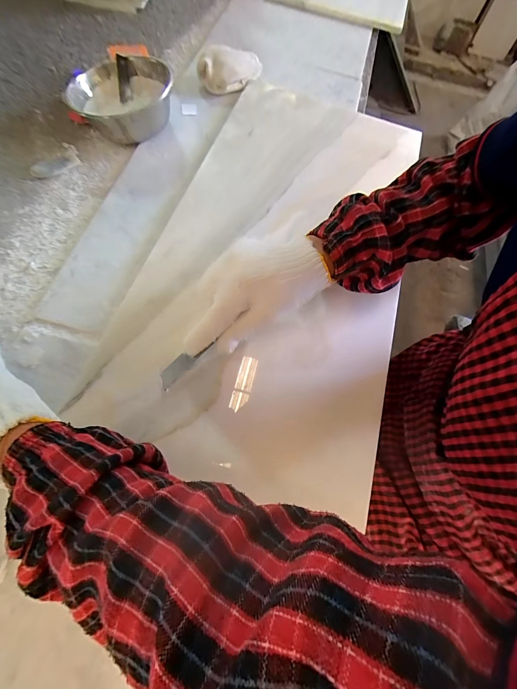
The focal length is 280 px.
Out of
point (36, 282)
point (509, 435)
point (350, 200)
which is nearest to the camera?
point (509, 435)

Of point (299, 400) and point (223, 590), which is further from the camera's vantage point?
point (299, 400)

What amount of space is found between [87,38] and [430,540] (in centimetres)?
100.0

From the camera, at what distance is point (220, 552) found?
0.125 m

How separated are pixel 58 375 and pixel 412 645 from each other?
1.073ft

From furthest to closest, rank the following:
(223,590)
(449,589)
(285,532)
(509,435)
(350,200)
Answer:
(350,200)
(509,435)
(285,532)
(223,590)
(449,589)

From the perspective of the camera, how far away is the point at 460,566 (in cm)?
10.2

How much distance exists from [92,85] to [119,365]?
1.488 ft

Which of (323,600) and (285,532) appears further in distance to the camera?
(285,532)

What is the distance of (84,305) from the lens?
0.319 m

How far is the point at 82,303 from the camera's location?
32.0cm

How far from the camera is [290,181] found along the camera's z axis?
15.81 inches

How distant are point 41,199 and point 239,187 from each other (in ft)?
0.885

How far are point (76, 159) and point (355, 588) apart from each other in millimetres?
553

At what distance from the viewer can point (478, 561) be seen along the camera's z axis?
0.962 ft

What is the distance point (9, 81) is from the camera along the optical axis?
18.98 inches

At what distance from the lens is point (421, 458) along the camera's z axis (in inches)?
13.48

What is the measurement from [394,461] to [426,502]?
0.199ft

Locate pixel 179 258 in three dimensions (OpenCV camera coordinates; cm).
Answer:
(-9.5, -10.3, 33.9)

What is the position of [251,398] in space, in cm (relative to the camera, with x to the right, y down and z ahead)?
(-0.7, 5.6, 29.0)

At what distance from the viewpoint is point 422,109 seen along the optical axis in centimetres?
177.1

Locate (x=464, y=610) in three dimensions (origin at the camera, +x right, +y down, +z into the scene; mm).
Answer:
(63, 81, 86)

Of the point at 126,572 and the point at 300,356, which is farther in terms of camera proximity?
the point at 300,356
